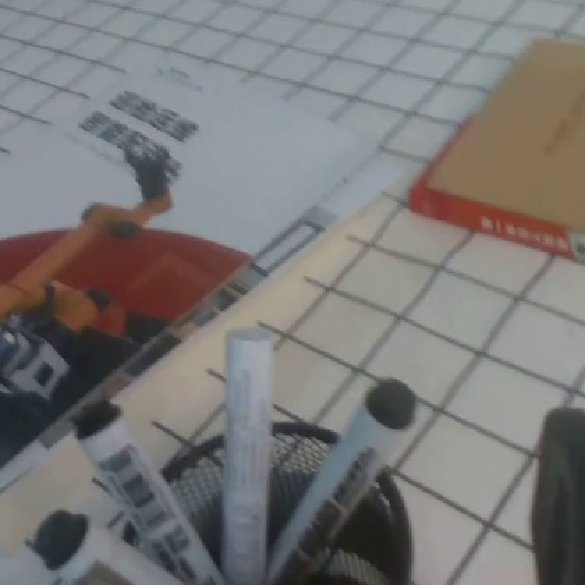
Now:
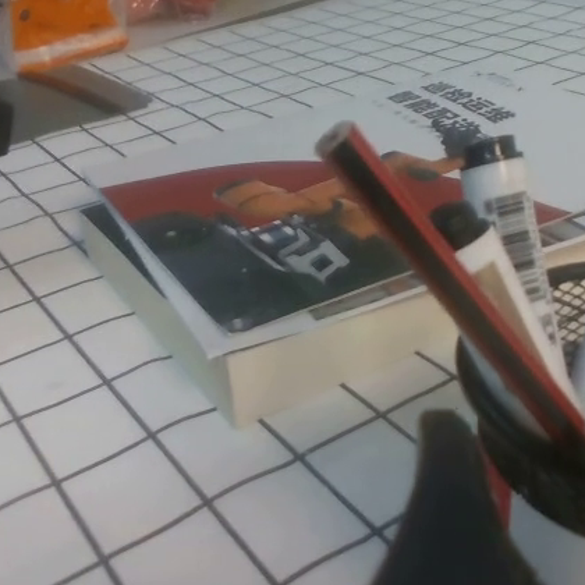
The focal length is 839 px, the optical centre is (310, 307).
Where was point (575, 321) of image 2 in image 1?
[221, 478]
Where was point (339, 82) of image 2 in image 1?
[43, 72]
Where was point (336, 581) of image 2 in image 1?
out of view
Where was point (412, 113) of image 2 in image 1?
[106, 144]
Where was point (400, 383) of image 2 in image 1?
hidden
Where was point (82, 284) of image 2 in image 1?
out of view
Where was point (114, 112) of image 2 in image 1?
out of view
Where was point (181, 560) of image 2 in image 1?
out of view
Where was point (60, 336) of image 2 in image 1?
out of view
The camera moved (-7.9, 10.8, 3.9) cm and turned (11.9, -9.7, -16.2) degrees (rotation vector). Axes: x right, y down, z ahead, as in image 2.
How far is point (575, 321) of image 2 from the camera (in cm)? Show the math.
Match in image 1: (221, 478)
Lens distortion: small
Corrected for the turn = (221, 478) rotated by (-11.9, 9.7, 16.2) degrees = (289, 652)
Shift in y = 652 − 321 = 331 px
Pixels from centre = 652 − 307 = 345 px
Depth = (focal length × move down − pixels from centre × move ahead) ÷ shift = (839 × 10.8 − 345 × 3.9) ÷ 331 = (9061.2 − 1345.5) ÷ 331 = 7715.7 ÷ 331 = 23.3 cm
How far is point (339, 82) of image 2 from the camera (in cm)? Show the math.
Match in image 1: (43, 72)
Lens distortion: small
Corrected for the turn = (43, 72) rotated by (-11.9, 9.7, 16.2) degrees = (245, 214)
Shift in y = 214 − 82 = 132 px
Pixels from centre = 214 − 307 = -93 px
Depth = (focal length × move down − pixels from centre × move ahead) ÷ shift = (839 × 10.8 − (-93) × 3.9) ÷ 132 = (9061.2 − (-362.7)) ÷ 132 = 9423.9 ÷ 132 = 71.4 cm
